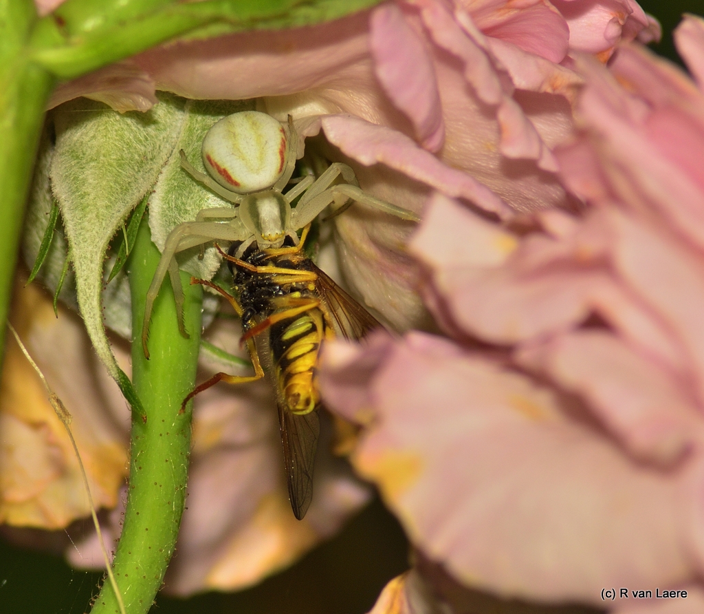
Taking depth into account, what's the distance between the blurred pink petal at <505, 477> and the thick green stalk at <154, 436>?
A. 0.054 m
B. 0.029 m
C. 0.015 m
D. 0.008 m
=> B. 0.029 m
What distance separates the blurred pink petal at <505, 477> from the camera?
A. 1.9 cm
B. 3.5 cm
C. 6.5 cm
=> C. 6.5 cm
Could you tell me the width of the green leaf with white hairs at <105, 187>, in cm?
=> 0.7 cm
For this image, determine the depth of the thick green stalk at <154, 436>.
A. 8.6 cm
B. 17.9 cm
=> A. 8.6 cm
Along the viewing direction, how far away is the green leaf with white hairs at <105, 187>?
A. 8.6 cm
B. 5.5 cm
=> A. 8.6 cm
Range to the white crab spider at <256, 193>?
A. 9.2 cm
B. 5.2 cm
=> A. 9.2 cm
